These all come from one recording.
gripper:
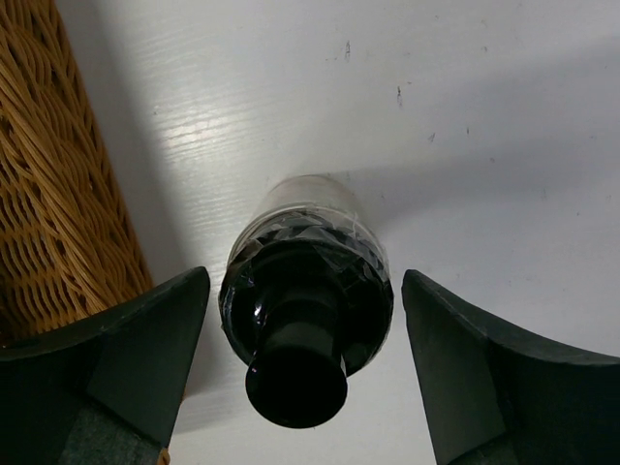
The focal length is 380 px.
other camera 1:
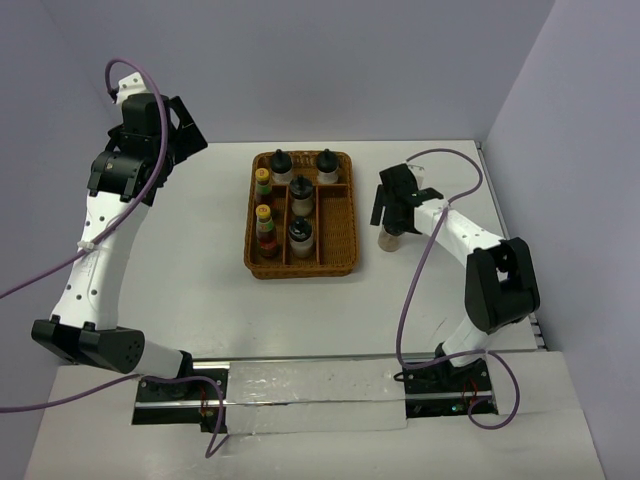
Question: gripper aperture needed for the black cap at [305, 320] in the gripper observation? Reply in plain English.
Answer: Best guess: 5 cm.

